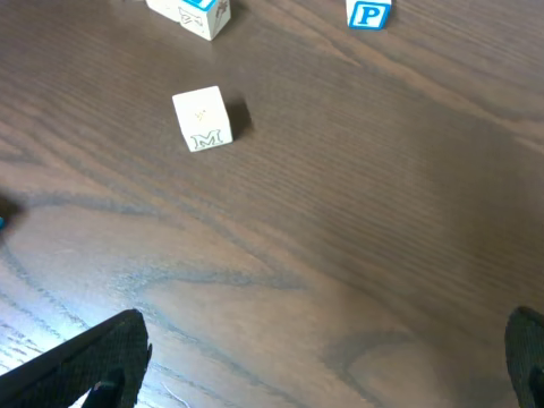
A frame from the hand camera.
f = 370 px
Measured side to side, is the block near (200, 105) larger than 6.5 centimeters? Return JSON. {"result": false}
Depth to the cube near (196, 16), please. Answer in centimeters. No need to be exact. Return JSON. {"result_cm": 27}
